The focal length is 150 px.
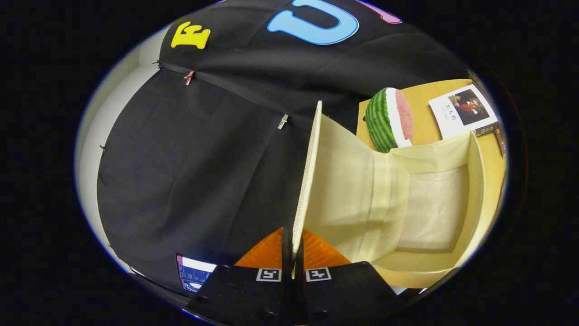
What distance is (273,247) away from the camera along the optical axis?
10.7cm

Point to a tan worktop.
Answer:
(423,113)

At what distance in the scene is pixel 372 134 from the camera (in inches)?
18.68

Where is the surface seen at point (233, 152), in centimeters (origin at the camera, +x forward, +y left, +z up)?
(82.3, 36.1, 11.0)

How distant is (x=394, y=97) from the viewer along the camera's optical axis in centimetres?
36.2

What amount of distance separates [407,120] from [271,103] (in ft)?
2.739

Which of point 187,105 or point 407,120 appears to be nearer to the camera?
point 407,120

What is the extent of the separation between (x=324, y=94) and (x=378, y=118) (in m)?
0.486

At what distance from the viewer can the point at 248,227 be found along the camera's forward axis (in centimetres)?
79.9

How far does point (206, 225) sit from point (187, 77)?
114.3cm

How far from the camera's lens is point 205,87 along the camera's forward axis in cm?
73.0

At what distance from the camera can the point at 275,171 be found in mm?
935

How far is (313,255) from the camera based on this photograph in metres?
0.093

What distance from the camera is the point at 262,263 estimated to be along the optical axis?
0.081m

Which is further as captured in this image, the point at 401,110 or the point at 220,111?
the point at 220,111

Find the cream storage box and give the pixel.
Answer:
(434, 213)

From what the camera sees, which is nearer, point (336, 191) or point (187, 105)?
point (336, 191)

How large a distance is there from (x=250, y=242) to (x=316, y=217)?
0.818m

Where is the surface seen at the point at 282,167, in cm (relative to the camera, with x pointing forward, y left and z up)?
(96.2, 7.3, 0.9)
